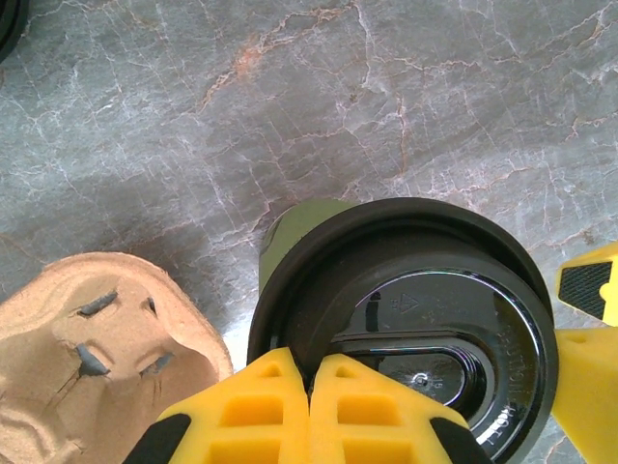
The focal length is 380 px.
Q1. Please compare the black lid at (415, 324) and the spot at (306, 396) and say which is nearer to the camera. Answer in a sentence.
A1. Between the black lid at (415, 324) and the spot at (306, 396), the one closer to the camera is the spot at (306, 396).

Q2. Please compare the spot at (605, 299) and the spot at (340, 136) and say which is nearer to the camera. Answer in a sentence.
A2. Between the spot at (605, 299) and the spot at (340, 136), the one closer to the camera is the spot at (605, 299).

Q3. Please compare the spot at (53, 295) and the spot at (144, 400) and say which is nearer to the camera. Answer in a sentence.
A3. Between the spot at (53, 295) and the spot at (144, 400), the one closer to the camera is the spot at (53, 295).

